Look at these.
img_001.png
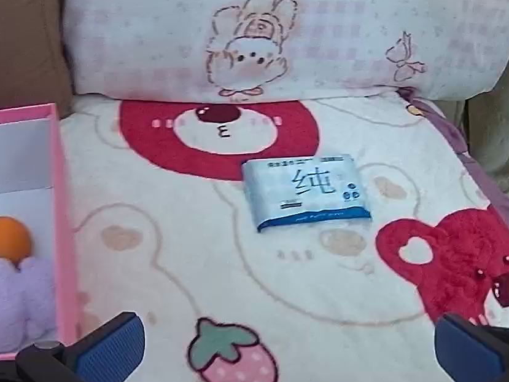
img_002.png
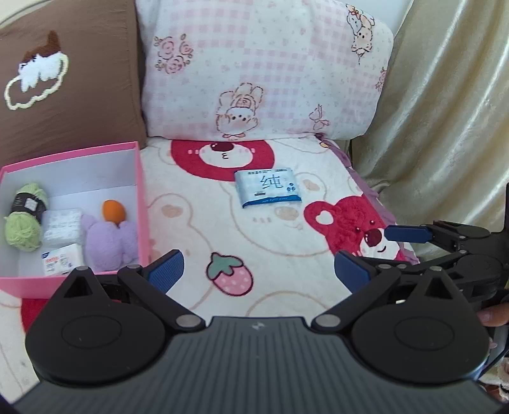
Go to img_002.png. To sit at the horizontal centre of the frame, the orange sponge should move right.
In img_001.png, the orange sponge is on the left.
